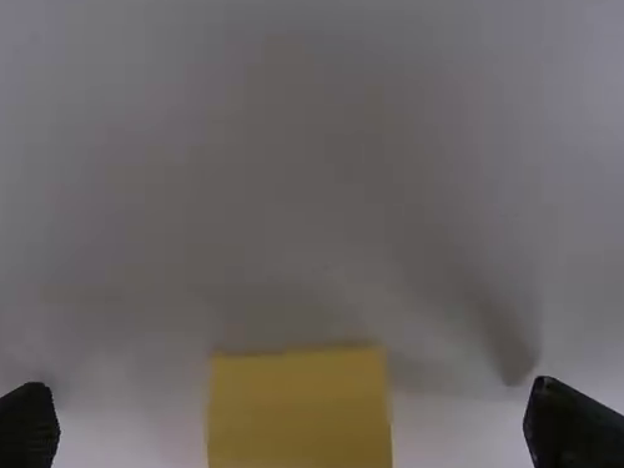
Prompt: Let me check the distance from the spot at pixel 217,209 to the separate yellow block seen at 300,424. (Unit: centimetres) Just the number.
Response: 4.4

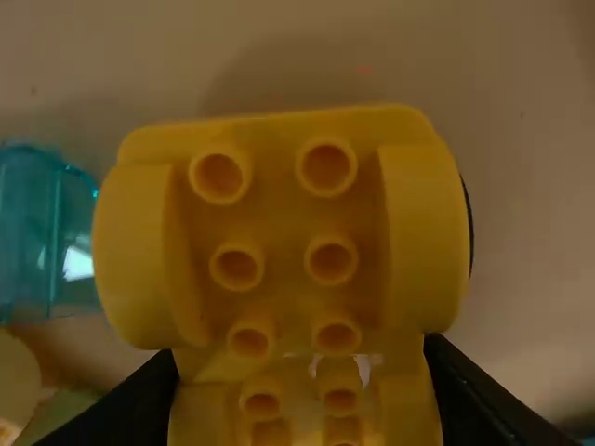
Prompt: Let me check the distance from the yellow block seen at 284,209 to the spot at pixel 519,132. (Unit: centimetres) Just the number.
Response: 5.3

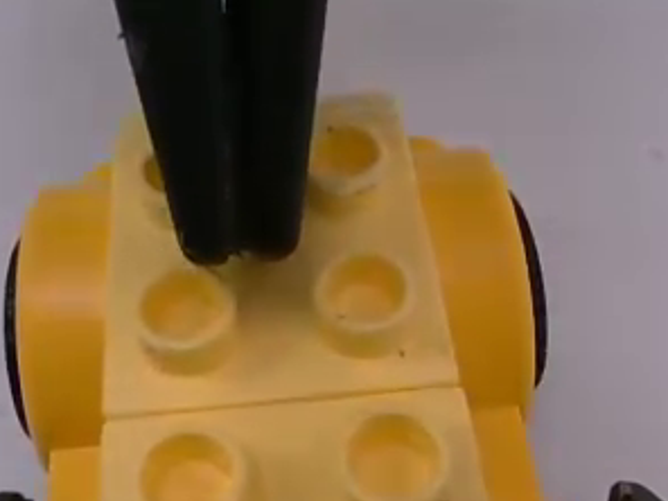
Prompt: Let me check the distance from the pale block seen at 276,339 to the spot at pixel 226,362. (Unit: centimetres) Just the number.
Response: 0.5

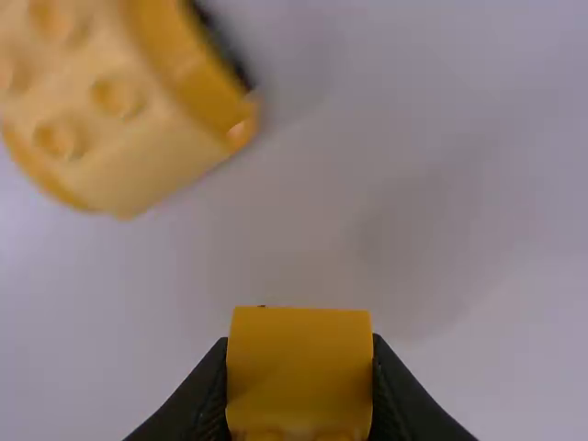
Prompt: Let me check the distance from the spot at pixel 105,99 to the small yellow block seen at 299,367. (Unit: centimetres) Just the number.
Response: 6.8

